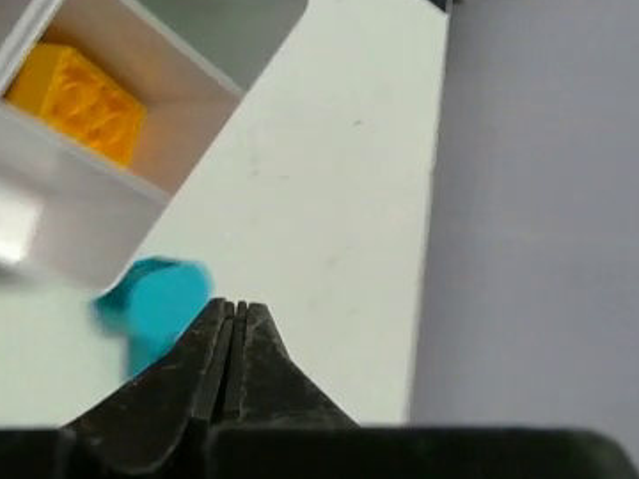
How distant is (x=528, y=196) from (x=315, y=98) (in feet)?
0.946

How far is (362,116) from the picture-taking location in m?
0.588

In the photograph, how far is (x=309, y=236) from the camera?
1.773ft

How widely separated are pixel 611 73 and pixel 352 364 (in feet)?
1.214

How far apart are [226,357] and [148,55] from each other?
0.200 metres

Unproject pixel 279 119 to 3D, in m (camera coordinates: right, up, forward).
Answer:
(-0.029, 0.085, 0.497)

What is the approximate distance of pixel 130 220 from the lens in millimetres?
302

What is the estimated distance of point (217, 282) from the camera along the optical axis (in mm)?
458

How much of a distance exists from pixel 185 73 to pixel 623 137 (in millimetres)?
514

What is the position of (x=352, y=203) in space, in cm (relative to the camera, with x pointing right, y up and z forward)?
(2.6, 3.0, 58.5)

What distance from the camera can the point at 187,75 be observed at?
0.284m

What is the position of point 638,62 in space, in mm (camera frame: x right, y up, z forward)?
(294, 164, 668)

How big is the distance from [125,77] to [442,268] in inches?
20.34

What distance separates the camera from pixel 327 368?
0.581 meters

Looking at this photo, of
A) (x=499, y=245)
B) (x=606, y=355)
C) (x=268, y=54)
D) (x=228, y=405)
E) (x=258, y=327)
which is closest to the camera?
(x=228, y=405)

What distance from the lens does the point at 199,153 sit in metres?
0.297

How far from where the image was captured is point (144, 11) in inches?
9.66

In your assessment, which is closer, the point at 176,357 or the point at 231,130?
the point at 176,357

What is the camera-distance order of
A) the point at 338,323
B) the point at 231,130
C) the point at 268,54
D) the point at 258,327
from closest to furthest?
the point at 258,327 → the point at 268,54 → the point at 231,130 → the point at 338,323

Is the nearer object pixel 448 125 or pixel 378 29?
pixel 378 29

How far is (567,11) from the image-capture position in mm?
707

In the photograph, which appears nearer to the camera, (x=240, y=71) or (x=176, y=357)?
(x=176, y=357)

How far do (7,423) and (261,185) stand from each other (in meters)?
0.229
